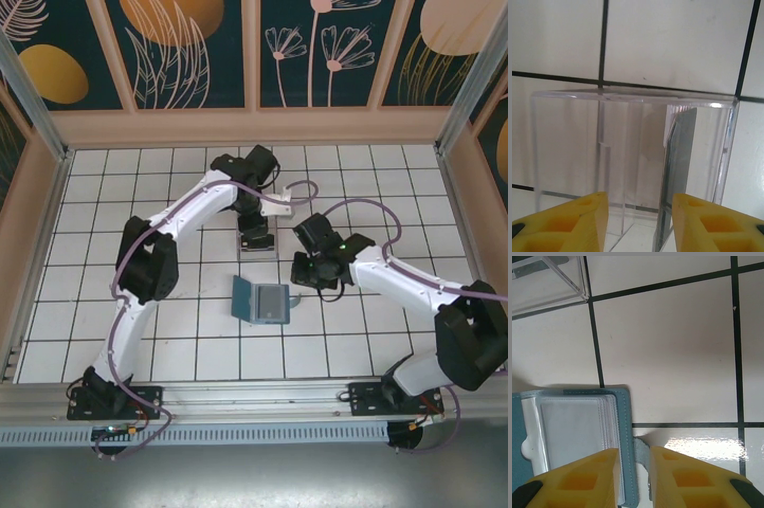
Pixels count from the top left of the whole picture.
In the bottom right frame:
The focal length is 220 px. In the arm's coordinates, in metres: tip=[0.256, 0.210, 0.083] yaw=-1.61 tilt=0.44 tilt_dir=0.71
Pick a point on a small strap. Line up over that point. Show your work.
Small strap: pixel (642, 451)
Going straight down, the gripper lands at: (663, 412)
Error right in the image ≈ -0.017 m
Error up in the image ≈ -0.034 m
Image right, in the arm's axes = (cos(yaw), sin(yaw)) = (cos(-1.61), sin(-1.61)) = (-0.039, -0.999)
Image up, in the arm's axes = (-sin(yaw), cos(yaw)) = (0.999, -0.039)
Move = error right · image right + error up · image up = -0.017 · (-0.039, -0.999) + (-0.034) · (0.999, -0.039) = (-0.033, 0.018) m
Target = tip + move = (0.256, 0.210) + (-0.033, 0.018) = (0.223, 0.228) m
Length of the move = √((-0.033)² + 0.018²) = 0.038 m
Lined up to begin with (within 0.02 m)? 0.038 ≥ 0.02, so no
